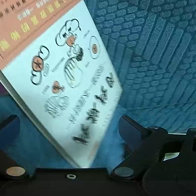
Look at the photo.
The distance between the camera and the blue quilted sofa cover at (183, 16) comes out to 19.6 centimeters.
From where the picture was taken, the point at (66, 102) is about 17.7 centimeters away.
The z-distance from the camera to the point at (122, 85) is 30.7 centimeters.
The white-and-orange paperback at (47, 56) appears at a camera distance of 15.5 centimeters.
